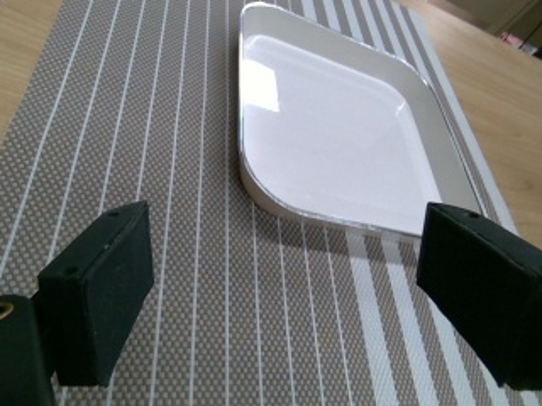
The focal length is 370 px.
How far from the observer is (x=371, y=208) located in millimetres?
205

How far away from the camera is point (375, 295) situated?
6.91 inches

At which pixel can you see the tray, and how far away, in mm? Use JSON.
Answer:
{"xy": [336, 144], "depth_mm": 219}

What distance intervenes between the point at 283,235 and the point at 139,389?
0.279 ft

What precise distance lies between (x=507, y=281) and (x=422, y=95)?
0.227 metres

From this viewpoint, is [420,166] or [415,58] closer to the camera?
[420,166]

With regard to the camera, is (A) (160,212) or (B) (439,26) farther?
(B) (439,26)

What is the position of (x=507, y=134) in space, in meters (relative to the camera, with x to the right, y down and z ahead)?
(0.211, -0.061, 0.336)

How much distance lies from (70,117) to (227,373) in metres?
0.120

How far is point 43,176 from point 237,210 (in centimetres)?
7.8

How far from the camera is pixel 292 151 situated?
200mm

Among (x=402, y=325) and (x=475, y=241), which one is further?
(x=402, y=325)

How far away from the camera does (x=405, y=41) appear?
13.47 inches

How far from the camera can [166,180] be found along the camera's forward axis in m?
0.155

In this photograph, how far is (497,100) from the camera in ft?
1.204

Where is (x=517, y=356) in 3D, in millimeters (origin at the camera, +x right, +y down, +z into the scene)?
(46, 29, 70)

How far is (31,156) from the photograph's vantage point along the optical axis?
13.3 centimetres

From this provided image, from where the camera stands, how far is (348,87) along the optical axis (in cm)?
25.7
